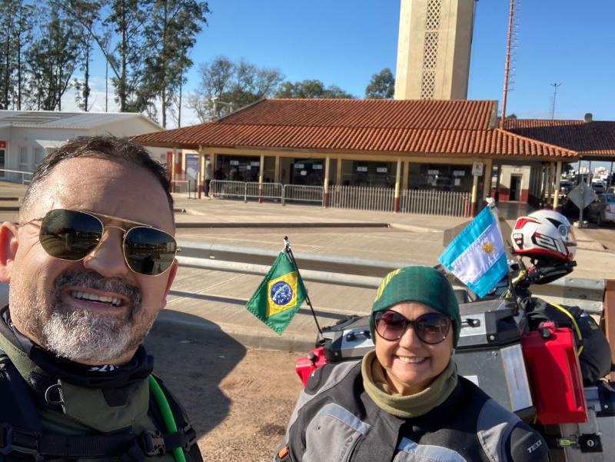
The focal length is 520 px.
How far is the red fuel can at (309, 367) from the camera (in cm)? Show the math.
Edge pixels: (296, 374), (323, 347)
Real size ≈ 21.7 cm
Size in pixels = sqrt((323 - 296)^2 + (374 - 347)^2) = 38 px
Distance = focal length * real size / size in pixels = 520 * 21.7 / 38 = 296.9 cm
